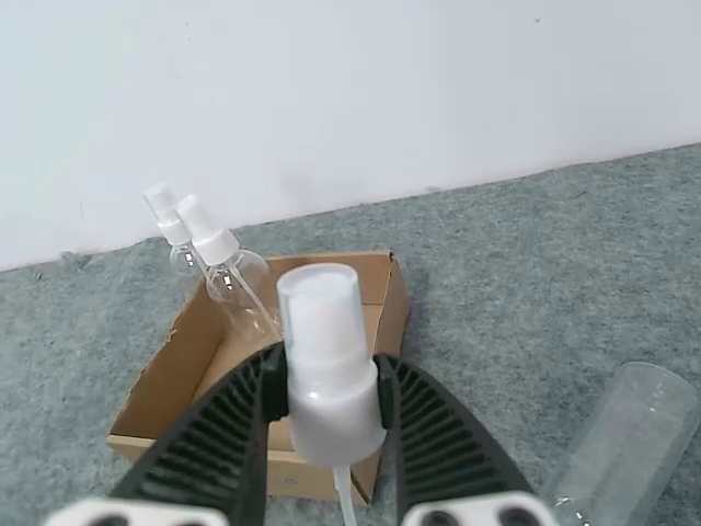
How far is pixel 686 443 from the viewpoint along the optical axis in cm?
27.1

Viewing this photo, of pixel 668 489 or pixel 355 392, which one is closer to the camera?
pixel 355 392

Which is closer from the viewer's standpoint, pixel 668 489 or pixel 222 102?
pixel 668 489

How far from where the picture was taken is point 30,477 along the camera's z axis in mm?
446

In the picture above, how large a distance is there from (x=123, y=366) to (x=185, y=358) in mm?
139

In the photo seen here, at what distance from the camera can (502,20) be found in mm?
470

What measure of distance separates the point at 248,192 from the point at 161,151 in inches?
4.36

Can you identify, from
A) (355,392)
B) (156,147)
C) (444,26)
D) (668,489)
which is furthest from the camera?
(156,147)

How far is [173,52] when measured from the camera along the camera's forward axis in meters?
0.51

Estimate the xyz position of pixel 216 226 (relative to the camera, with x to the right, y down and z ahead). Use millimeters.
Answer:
(-106, -28, 366)

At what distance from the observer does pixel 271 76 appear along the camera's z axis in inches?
20.53

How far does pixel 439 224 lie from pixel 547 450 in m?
0.28

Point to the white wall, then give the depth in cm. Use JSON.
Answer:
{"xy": [438, 87], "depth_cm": 52.1}

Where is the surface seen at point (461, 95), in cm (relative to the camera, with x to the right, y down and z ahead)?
(10.8, -17.9, 52.7)

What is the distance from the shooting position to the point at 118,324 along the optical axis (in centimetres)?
58.2

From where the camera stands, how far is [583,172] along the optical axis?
1.761 ft

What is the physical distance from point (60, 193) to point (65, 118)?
12.2cm

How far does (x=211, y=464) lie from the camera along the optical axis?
0.289 feet
